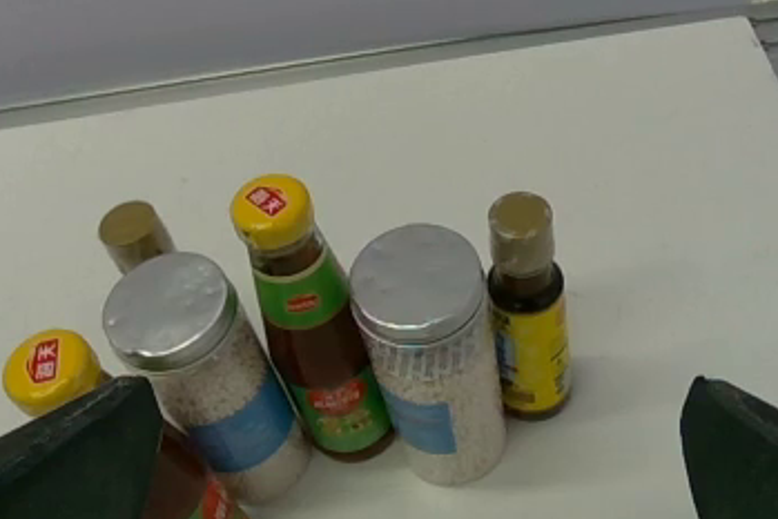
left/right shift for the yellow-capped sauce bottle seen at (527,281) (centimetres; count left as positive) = -5.0
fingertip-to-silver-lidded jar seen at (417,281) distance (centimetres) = 22.0
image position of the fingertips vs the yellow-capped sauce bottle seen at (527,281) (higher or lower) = lower
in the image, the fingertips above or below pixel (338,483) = above
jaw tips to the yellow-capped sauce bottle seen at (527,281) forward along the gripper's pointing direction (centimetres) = 17.5
